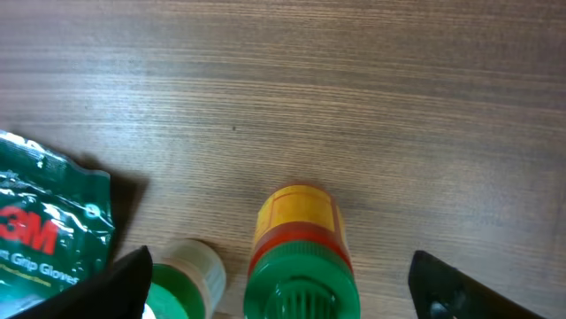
the green-capped container @ (186, 292) up/down from approach axis (gripper frame): 8.1cm down
measured fingertip distance to the packet: 24.6cm
TCP lateral offset to the green-capped container @ (186, 292): 6.0cm left
distance camera to the green-capped container @ (186, 292): 18.0cm
